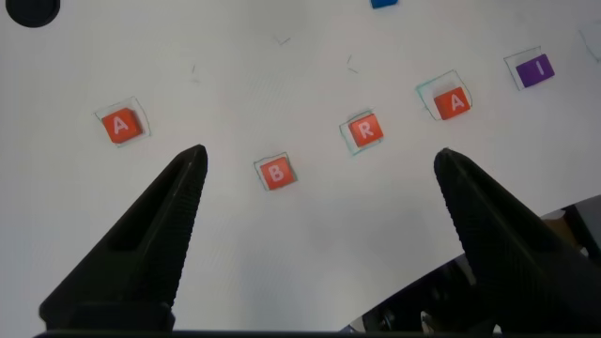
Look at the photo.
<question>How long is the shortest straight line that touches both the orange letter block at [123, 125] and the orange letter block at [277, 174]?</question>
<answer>5.5 in</answer>
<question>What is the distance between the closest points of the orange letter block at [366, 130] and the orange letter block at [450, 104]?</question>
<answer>3.0 in</answer>
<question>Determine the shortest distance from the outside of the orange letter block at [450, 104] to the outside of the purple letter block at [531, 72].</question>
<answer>3.3 in</answer>
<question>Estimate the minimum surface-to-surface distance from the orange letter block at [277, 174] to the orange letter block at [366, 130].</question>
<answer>3.1 in</answer>
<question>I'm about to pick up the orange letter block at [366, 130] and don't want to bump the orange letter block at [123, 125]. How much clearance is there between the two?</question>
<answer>9.2 in</answer>
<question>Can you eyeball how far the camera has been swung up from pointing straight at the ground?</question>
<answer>5 deg</answer>
